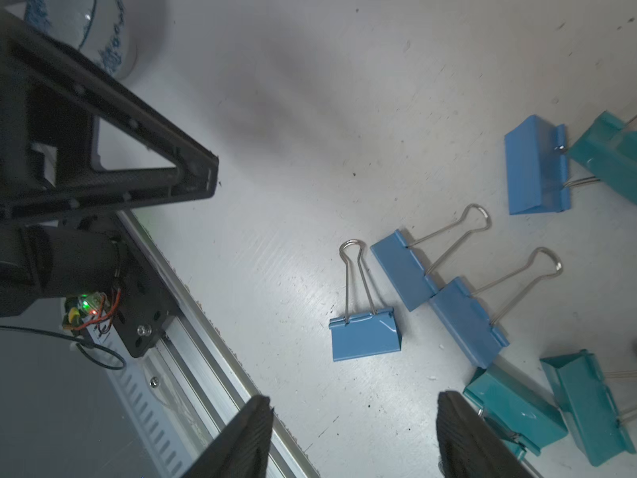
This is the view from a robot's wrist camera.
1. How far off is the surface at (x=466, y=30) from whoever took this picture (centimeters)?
I'd say 18.8 centimeters.
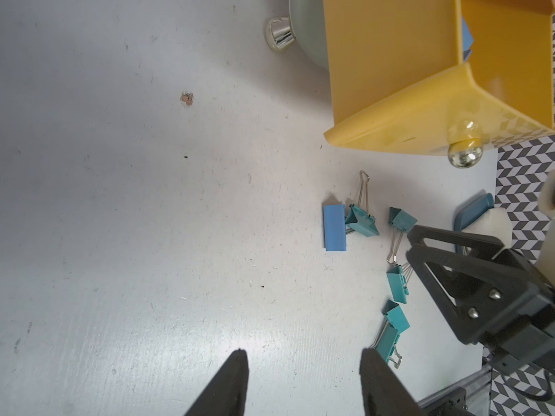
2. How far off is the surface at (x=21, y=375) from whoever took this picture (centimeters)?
I'd say 14.5 centimeters.
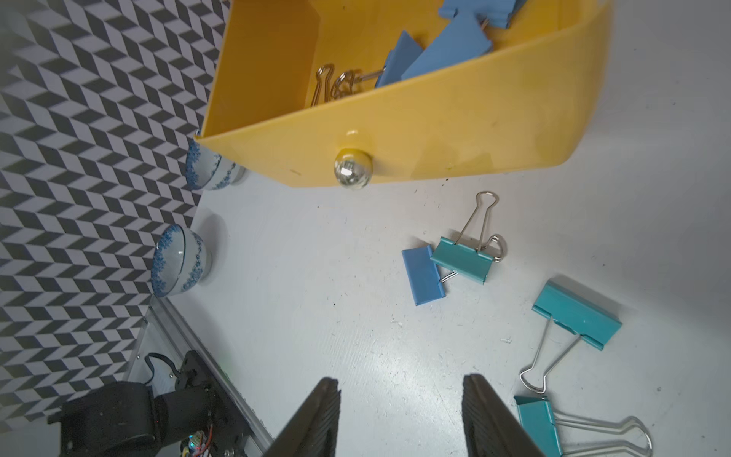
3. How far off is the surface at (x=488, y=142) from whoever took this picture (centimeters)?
I'd say 11.3 centimeters.
